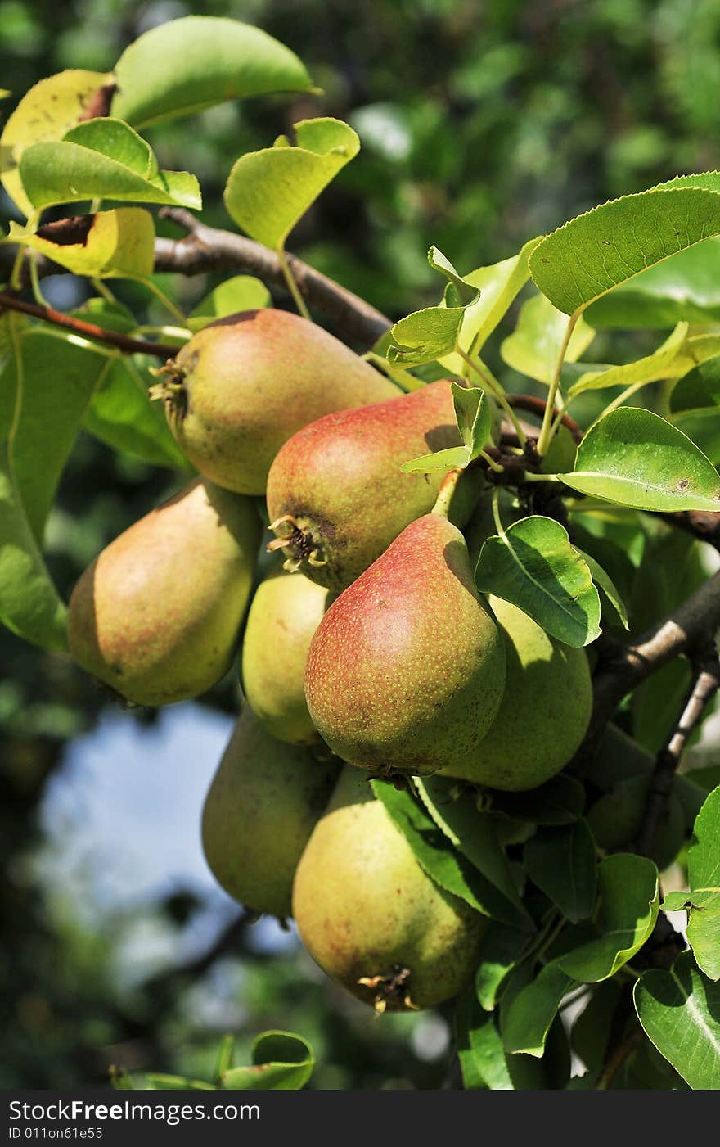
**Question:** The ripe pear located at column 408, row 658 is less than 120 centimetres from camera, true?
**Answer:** yes

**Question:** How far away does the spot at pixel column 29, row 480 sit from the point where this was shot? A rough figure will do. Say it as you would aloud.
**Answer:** seventy-two centimetres

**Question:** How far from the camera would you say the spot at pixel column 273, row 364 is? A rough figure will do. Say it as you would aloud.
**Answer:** sixty-three centimetres

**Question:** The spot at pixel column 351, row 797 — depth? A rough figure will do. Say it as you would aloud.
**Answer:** sixty-five centimetres

